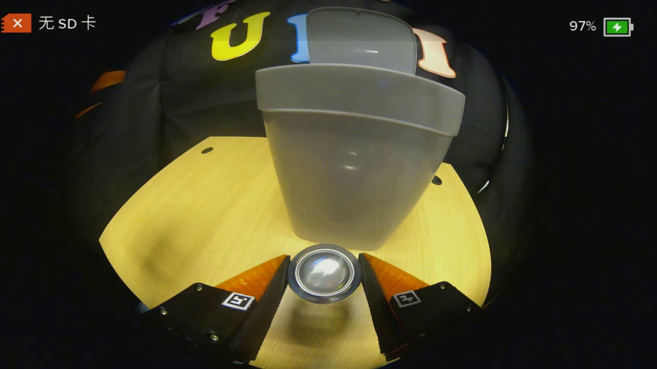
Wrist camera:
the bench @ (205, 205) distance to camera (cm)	31.8
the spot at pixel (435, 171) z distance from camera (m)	0.138
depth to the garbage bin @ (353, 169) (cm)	14.5
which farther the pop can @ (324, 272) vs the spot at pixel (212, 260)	spot at pixel (212, 260)
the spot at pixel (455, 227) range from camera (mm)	299
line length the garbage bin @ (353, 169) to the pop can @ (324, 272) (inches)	4.1
